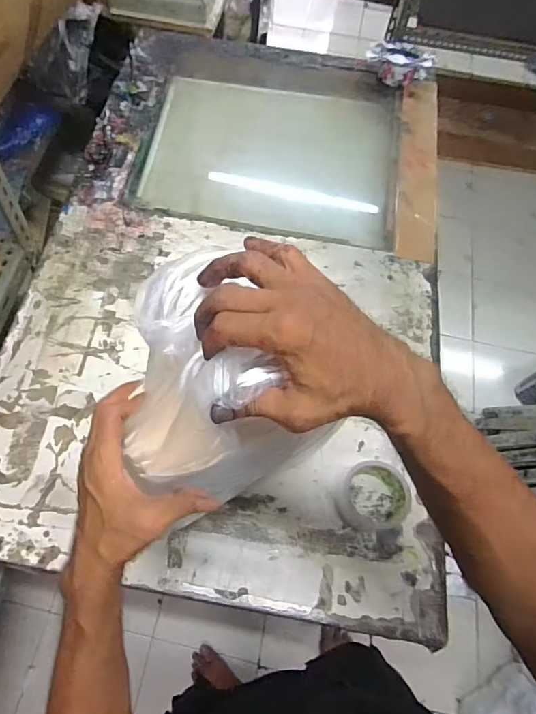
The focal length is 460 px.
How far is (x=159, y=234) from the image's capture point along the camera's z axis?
0.855 m

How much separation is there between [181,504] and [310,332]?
0.168m

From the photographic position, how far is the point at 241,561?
0.611m

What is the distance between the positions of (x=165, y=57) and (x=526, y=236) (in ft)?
5.072

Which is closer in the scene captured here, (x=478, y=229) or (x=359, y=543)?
(x=359, y=543)

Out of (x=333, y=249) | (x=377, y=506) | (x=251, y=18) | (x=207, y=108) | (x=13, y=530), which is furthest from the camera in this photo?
(x=251, y=18)

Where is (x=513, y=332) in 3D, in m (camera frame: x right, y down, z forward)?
(0.910, -0.081, 1.868)

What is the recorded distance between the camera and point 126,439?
0.377 meters

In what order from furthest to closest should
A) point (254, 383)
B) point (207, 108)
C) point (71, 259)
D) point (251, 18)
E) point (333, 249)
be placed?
point (251, 18) > point (207, 108) > point (333, 249) > point (71, 259) > point (254, 383)

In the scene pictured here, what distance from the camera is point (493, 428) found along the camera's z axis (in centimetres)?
155.7

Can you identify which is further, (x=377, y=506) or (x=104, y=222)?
(x=104, y=222)

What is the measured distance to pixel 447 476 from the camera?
1.047ft

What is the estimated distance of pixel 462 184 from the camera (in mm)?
2040

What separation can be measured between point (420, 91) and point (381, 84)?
0.090 metres

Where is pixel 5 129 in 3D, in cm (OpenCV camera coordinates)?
(-62.1, -52.8, 105.3)

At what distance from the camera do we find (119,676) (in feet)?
1.084

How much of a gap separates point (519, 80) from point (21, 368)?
2.554 m

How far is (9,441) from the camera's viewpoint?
2.086ft

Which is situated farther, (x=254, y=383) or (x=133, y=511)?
(x=133, y=511)

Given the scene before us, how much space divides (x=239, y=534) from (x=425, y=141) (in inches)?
34.85

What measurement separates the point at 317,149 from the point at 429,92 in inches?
11.62

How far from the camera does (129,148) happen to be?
937mm

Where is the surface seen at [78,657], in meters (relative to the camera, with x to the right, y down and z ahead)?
(-0.142, 0.225, 0.318)
